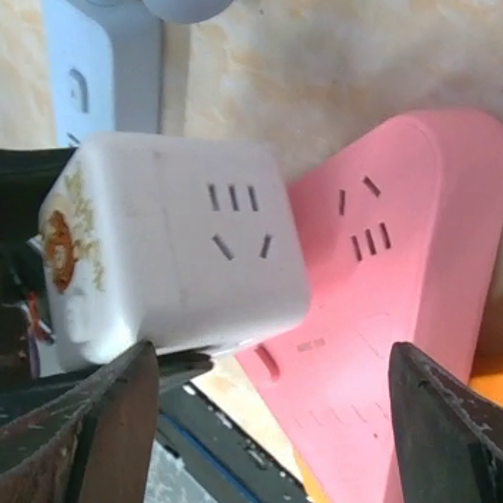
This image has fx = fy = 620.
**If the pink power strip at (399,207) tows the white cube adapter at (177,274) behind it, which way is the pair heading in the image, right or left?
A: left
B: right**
B

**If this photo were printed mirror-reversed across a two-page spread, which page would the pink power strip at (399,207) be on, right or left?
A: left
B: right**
A

